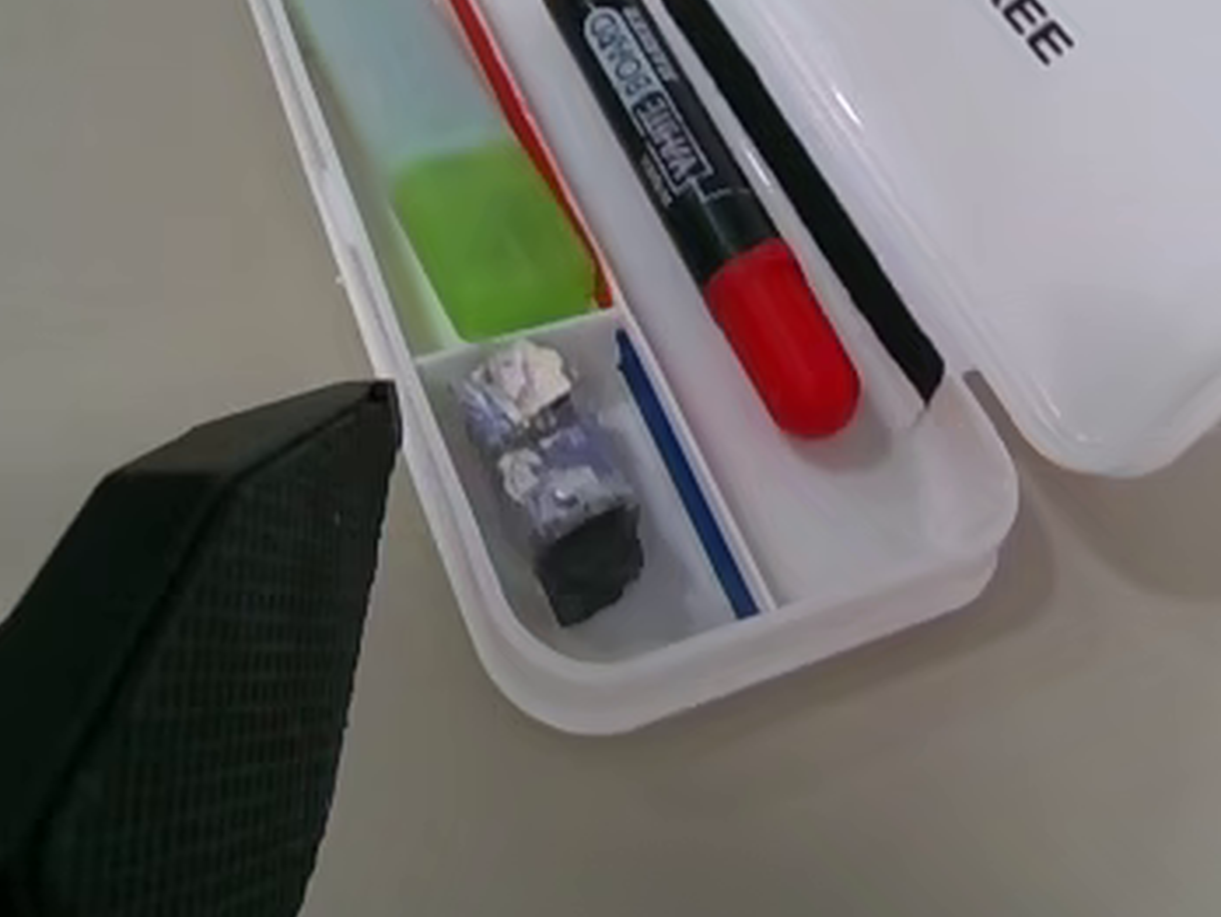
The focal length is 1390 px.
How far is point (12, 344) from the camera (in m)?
0.235
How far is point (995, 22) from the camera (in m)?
0.247
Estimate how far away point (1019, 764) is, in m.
0.207
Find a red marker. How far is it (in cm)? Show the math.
Location: (753, 281)
Endpoints: (661, 212), (741, 169)
Size in the image = √((741 − 661)² + (212 − 169)²) = 91 px
True size ≈ 1.7 cm
Distance from the camera = focal length × true size ÷ size in the image = 1390 × 1.7 ÷ 91 = 26.0 cm
